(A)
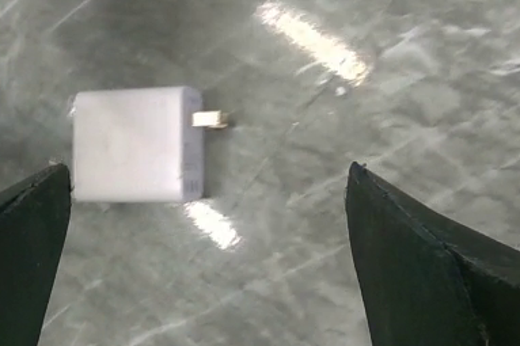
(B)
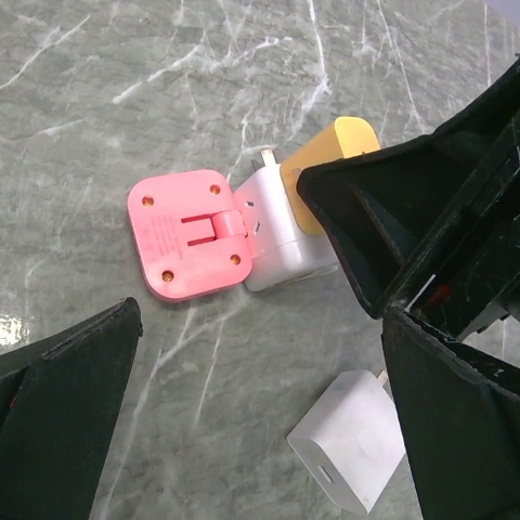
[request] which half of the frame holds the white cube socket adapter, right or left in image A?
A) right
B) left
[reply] B)
